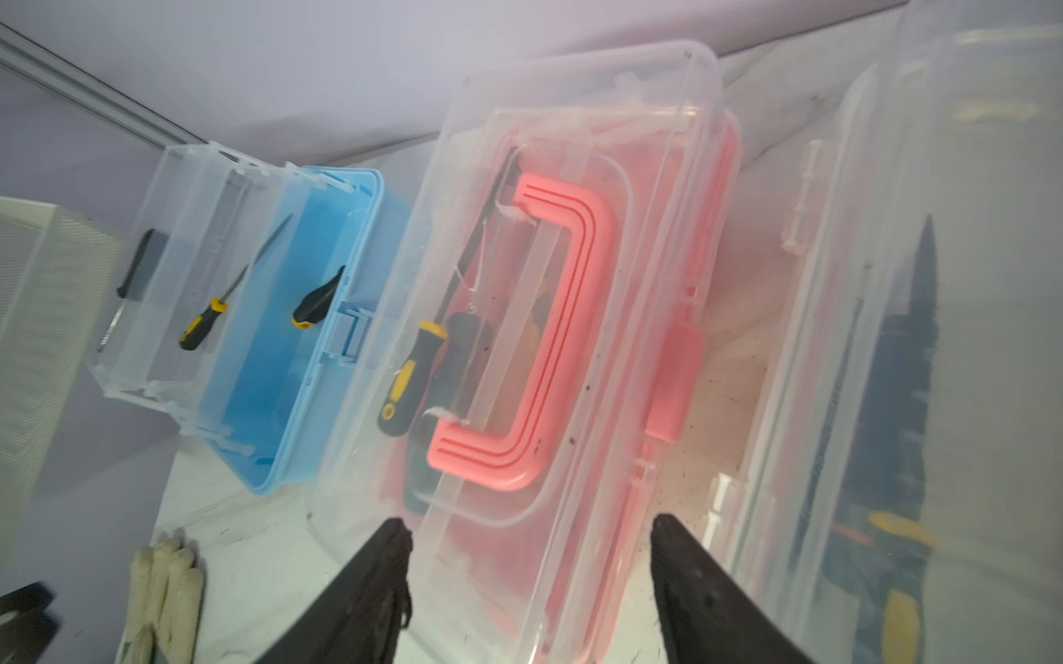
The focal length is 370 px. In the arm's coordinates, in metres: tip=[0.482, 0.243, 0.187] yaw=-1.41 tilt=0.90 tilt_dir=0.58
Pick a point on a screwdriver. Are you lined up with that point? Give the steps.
Screwdriver: at (201, 326)
Where the gripper would land if lowered straight down: (607, 511)
Error right in the image ≈ -0.383 m
Error up in the image ≈ 0.132 m
Image right, in the arm's axes = (cos(yaw), sin(yaw)) = (cos(-1.41), sin(-1.41)) = (0.160, -0.987)
Image up, in the arm's axes = (-sin(yaw), cos(yaw)) = (0.987, 0.160)
Move = error right × image right + error up × image up = -0.383 × (0.160, -0.987) + 0.132 × (0.987, 0.160) = (0.069, 0.399) m
New position = tip + move = (0.482, 0.243) + (0.069, 0.399) = (0.551, 0.642) m
Length of the move = √(0.069² + 0.399²) = 0.405 m
Lined up (within 0.02 m)? 0.405 ≥ 0.02, so no
